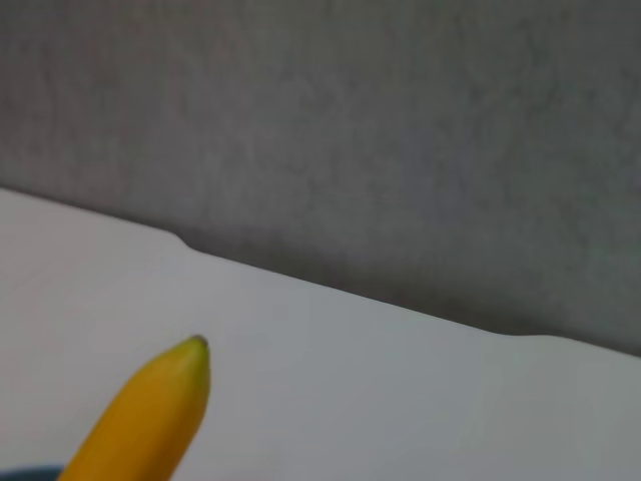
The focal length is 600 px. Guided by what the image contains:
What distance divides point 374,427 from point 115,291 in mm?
271

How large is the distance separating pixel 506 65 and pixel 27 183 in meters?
0.579

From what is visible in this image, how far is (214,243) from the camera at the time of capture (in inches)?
26.27

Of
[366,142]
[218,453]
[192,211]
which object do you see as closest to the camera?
[218,453]

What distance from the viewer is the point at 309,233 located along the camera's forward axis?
613 millimetres

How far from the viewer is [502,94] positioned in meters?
0.480

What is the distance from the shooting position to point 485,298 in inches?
22.34

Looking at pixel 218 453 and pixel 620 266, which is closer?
pixel 218 453

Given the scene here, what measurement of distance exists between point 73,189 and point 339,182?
34.3 cm

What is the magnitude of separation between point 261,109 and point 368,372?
0.857ft

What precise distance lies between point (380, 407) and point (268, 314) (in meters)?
0.145

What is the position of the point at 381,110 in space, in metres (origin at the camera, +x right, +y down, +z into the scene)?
(0.046, -0.113, 0.521)

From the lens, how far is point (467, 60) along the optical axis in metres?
0.478

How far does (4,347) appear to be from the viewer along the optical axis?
0.454 meters

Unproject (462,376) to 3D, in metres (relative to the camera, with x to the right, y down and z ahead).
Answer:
(0.105, 0.104, 0.472)

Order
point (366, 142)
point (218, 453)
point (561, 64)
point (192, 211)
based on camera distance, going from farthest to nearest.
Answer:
point (192, 211)
point (366, 142)
point (561, 64)
point (218, 453)

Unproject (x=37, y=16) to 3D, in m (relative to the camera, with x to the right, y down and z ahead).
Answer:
(-0.293, -0.228, 0.618)

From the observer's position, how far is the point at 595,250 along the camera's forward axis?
20.07 inches

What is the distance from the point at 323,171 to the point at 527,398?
26.5 centimetres

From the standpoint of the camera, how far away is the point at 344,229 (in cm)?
59.5

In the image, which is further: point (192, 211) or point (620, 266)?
point (192, 211)

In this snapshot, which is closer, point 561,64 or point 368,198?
point 561,64

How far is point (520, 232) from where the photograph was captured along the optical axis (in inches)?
20.76
